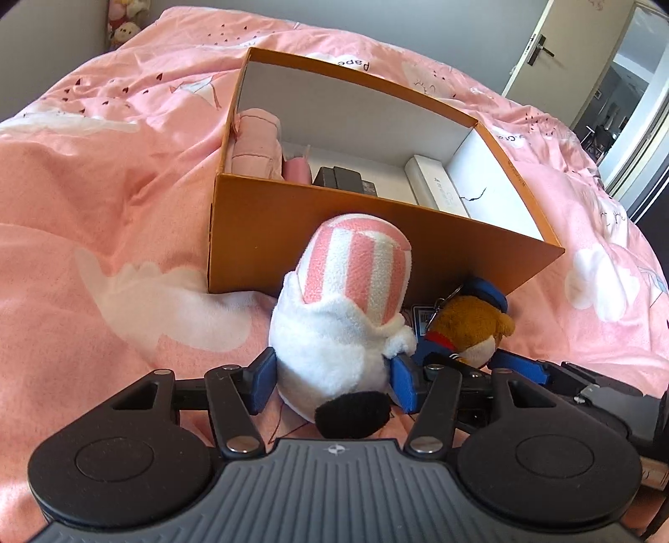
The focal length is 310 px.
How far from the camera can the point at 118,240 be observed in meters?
0.20

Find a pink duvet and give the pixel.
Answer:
[105, 209]

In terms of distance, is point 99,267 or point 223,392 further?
point 99,267

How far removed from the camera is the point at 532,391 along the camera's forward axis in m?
0.07

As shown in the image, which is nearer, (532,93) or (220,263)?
(220,263)

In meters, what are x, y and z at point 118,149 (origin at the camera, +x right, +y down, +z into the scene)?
(-0.189, -0.107, 0.204)

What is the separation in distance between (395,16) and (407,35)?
0.15 meters

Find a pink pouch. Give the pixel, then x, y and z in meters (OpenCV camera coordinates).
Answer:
(255,146), at (-0.053, -0.083, 0.186)

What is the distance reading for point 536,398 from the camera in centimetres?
7.1

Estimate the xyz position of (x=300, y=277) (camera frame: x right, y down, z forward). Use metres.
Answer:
(-0.015, 0.002, 0.127)

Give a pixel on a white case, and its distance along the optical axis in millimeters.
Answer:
(439, 188), 353 millimeters

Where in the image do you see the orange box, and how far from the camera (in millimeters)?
(258, 237), 159 millimeters

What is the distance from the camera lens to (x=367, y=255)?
11.9cm

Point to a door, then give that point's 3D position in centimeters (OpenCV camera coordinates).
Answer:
(544, 46), at (138.4, -150.3, 127.1)

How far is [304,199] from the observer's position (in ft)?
0.47

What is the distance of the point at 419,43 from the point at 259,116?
1.86 m

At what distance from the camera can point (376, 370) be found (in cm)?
11.6

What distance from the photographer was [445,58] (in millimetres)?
1516

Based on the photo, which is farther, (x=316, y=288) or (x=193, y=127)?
(x=193, y=127)

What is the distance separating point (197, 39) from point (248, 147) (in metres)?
0.71

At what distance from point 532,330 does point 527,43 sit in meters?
2.18

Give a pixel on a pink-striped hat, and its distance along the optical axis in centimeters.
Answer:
(356, 301), 11.6 centimeters

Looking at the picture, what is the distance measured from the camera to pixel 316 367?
0.376 feet
